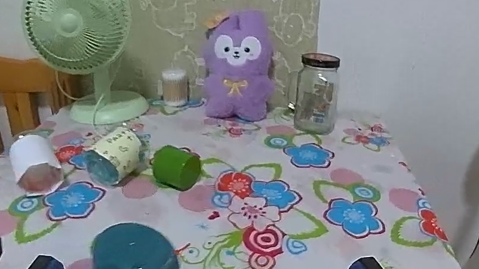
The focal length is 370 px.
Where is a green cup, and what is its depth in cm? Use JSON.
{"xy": [176, 168], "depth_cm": 47.7}
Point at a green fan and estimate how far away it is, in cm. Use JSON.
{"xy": [76, 12], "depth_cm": 57.6}
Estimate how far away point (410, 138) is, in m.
0.77
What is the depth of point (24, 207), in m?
0.45
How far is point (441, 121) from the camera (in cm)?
73.8
